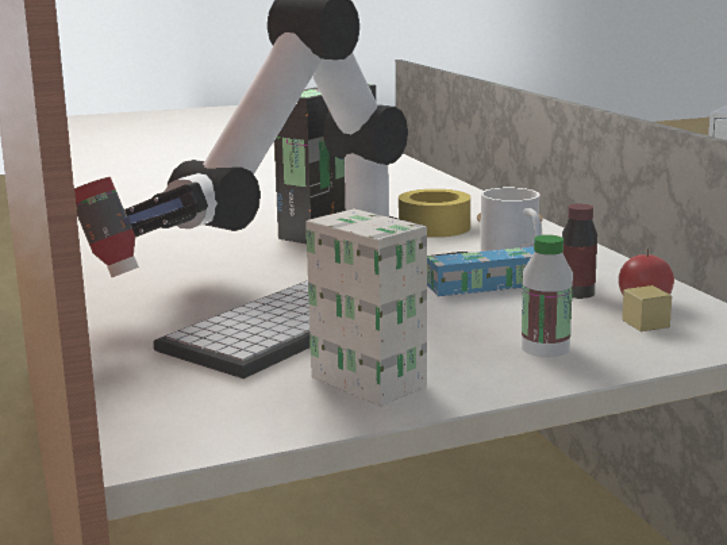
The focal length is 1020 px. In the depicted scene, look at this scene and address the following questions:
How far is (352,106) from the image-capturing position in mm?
1334

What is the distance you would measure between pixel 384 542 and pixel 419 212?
30.02 inches

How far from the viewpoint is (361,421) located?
91.9 cm

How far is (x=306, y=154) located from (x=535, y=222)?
0.337 m

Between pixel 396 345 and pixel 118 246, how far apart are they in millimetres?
323

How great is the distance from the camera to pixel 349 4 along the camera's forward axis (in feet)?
4.138

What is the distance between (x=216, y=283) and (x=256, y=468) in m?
0.479

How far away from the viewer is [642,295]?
3.633 feet

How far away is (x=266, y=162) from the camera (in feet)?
6.661

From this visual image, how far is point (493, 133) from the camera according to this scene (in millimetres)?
2391

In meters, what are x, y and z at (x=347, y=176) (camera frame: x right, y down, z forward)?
(-0.021, -0.132, 1.405)

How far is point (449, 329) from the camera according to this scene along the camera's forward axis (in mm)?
1131

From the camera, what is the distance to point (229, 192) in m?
1.249

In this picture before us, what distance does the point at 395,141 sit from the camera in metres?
1.386

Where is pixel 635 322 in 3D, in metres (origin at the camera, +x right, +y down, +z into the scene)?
(0.301, 0.055, 1.113)

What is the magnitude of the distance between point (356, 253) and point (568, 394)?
9.56 inches

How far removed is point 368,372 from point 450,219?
0.576 metres

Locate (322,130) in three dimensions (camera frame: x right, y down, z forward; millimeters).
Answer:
(-58, -200, 1441)
